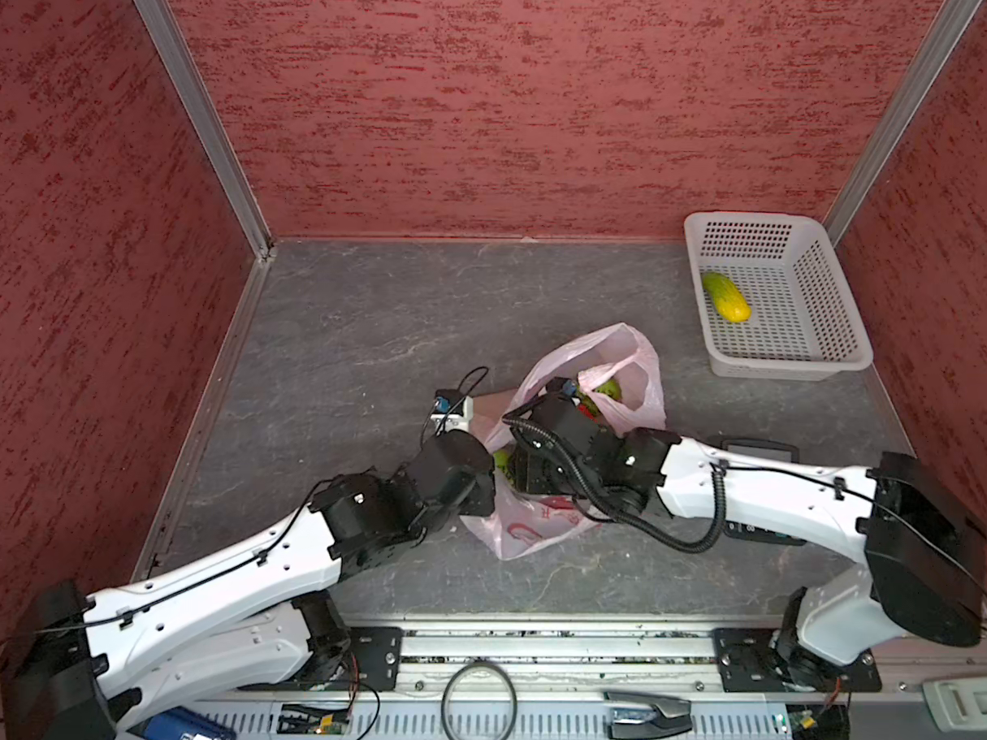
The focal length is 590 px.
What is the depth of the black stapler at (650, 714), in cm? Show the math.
Physical span ≈ 10.1 cm
Edge pixels: (608, 714), (693, 714)
Span in the image = 693 - 608 = 85 px
Depth = focal length * physical span / span in the image = 590 * 10.1 / 85 = 70.1 cm
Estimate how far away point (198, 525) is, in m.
0.865
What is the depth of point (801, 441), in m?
0.962
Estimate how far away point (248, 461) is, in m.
0.929
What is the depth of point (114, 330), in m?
0.819
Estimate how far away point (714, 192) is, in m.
1.181
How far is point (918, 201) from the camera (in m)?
0.999
